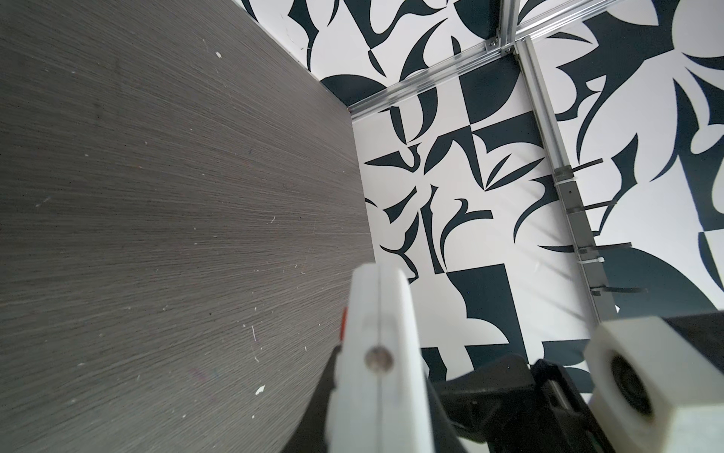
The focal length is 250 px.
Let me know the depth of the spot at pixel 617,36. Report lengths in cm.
53.1 centimetres

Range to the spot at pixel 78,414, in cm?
16.4 centimetres

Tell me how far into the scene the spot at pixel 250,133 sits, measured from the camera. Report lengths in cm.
35.0 centimetres

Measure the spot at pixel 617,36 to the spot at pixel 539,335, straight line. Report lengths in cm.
61.5 centimetres

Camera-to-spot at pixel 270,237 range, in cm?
34.2 centimetres

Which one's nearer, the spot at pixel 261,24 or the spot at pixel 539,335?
the spot at pixel 261,24

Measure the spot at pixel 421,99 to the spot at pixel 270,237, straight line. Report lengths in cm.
54.5 centimetres

